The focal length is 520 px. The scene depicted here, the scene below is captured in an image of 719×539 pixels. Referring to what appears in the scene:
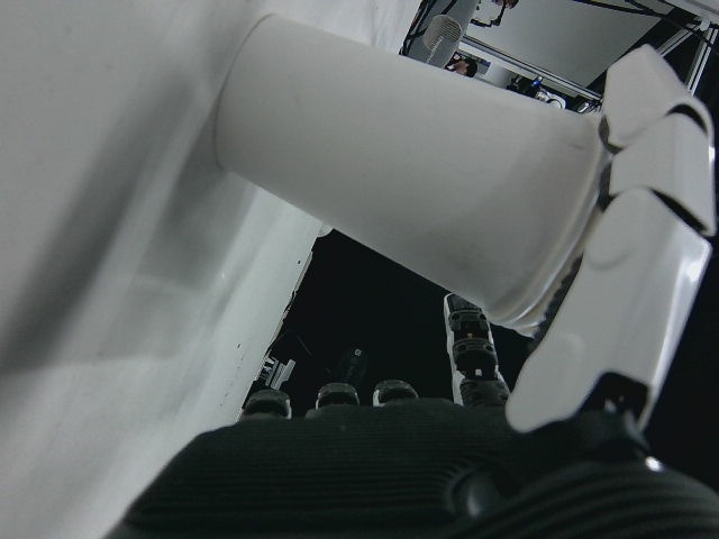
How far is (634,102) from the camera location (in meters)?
0.098

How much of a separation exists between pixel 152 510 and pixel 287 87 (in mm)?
116

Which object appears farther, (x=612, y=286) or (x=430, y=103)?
(x=430, y=103)

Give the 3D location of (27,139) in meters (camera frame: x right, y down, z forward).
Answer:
(-0.055, -0.022, 0.085)

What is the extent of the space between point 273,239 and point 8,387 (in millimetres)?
210

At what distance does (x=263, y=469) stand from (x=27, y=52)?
0.235 ft

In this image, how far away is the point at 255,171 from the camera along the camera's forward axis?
16.6 cm

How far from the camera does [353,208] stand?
15.3 cm

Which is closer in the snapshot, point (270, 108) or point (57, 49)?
point (57, 49)

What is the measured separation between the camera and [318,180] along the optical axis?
6.04 inches

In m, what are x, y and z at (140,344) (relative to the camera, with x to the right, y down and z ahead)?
(-0.074, 0.024, 0.174)

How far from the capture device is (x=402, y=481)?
0.072 m

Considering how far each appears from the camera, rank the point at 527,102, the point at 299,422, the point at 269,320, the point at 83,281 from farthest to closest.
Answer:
1. the point at 269,320
2. the point at 527,102
3. the point at 83,281
4. the point at 299,422

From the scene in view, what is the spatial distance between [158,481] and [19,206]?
5.4cm

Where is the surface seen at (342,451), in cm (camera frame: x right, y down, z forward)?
(-0.3, 2.6, 7.7)

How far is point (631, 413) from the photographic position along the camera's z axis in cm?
7.0

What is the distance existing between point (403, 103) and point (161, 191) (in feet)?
0.231

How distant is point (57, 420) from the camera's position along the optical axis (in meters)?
0.139

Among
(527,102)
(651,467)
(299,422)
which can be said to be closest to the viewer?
(651,467)

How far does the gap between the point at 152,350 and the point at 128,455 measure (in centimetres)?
5.6

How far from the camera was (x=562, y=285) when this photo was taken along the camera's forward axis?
0.286 ft

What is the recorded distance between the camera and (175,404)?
9.93 inches

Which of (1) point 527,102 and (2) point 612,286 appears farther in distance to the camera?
(1) point 527,102
